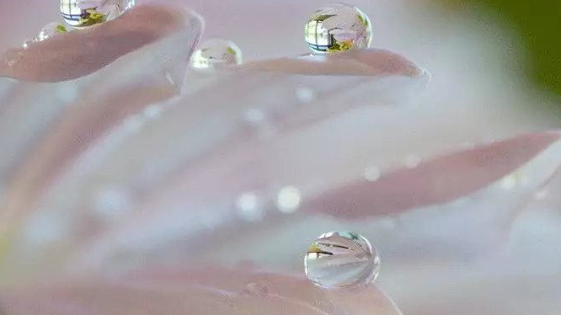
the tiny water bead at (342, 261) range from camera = 4.3 centimeters
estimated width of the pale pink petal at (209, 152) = 0.5 centimeters
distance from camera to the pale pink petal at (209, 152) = 4.7 centimeters
